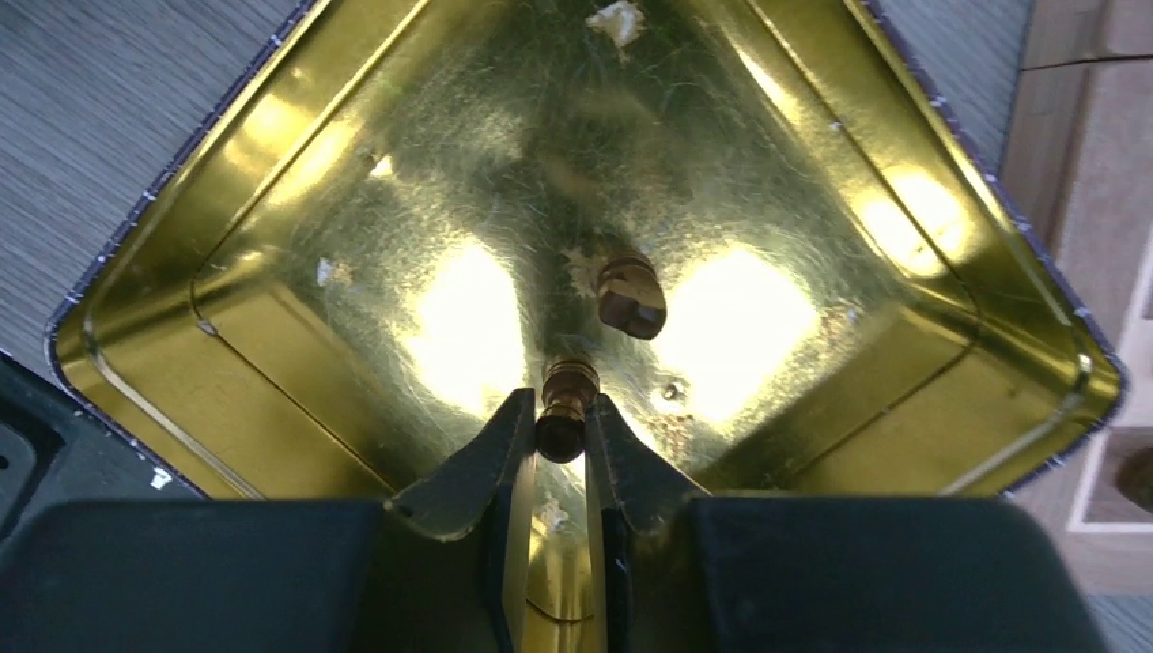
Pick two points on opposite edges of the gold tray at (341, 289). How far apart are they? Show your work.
Physical size ≈ 18.0 cm
Opposite edges: (119, 250), (1027, 244)
Size in the image = √((1027 - 119)² + (250 - 244)²) = 908 px
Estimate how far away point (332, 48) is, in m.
0.130
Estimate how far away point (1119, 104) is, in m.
0.126
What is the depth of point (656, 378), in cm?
17.5
